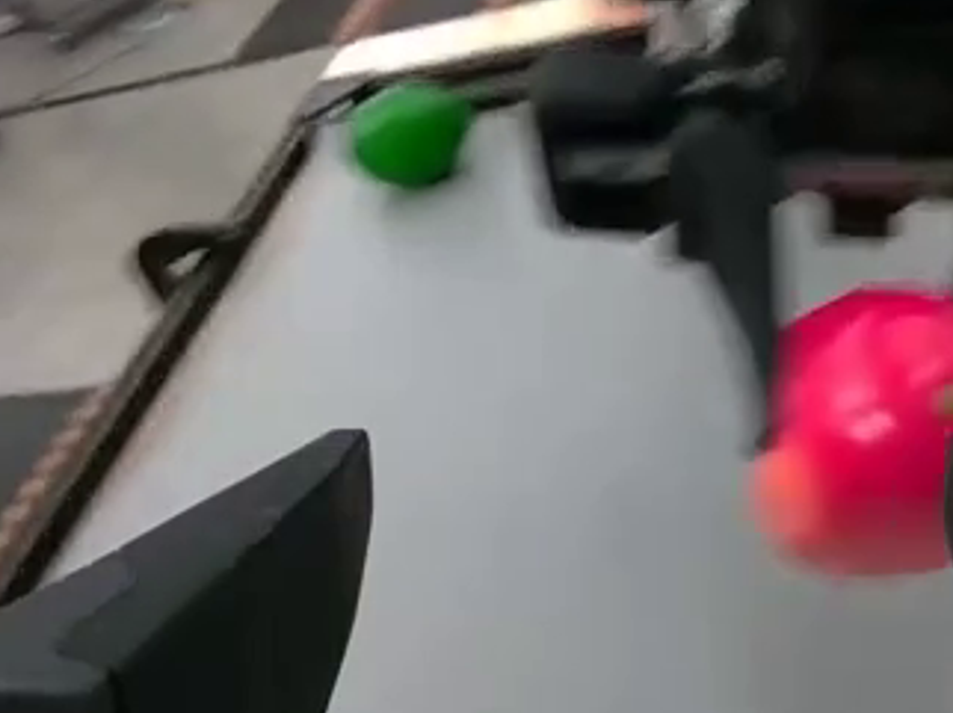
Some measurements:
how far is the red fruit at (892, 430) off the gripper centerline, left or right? 53 millimetres to the right
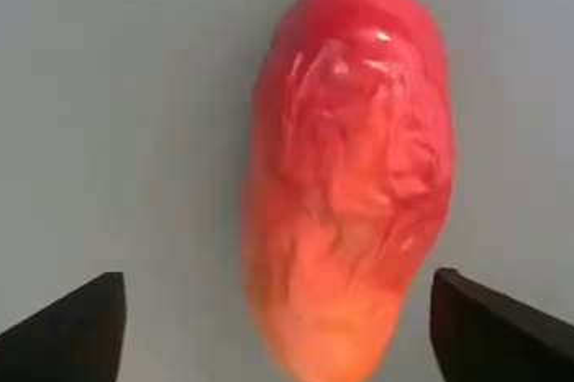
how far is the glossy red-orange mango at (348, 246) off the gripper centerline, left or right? 19 millimetres to the right
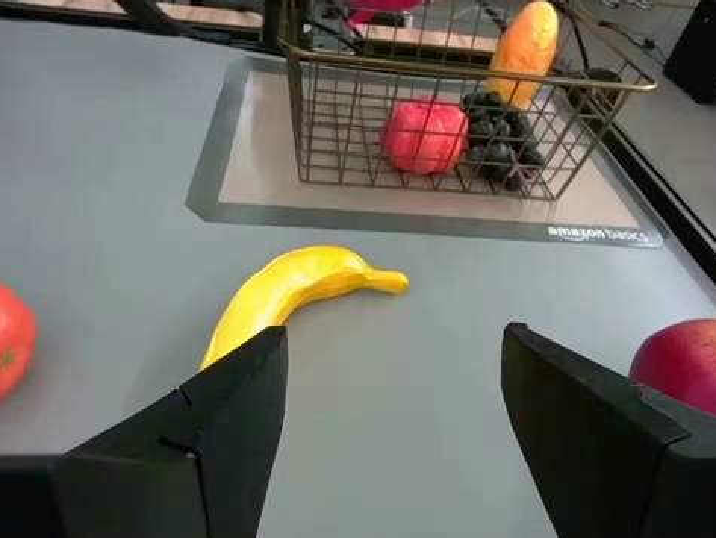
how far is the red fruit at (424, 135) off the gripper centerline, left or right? 43 millimetres to the right
